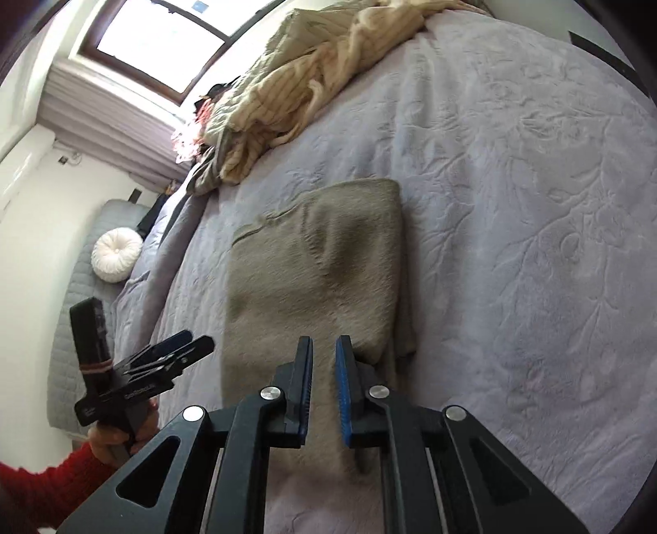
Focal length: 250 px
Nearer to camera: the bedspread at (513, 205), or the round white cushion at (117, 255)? bedspread
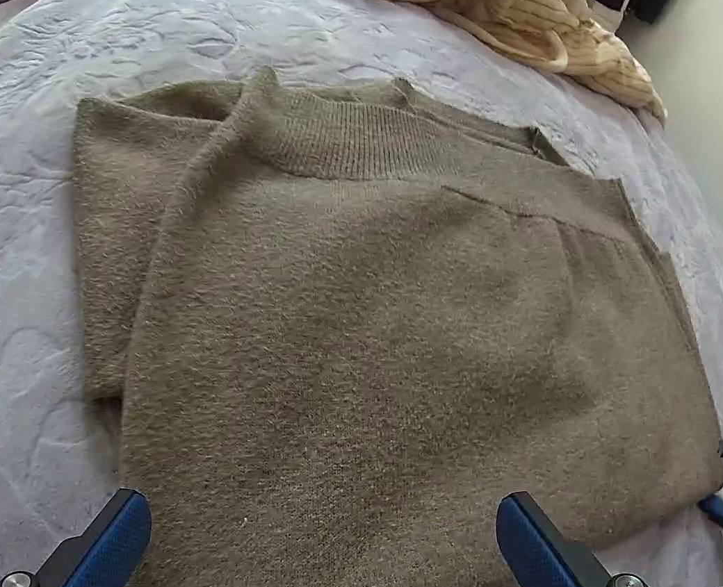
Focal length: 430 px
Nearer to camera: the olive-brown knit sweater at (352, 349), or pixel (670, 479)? olive-brown knit sweater at (352, 349)
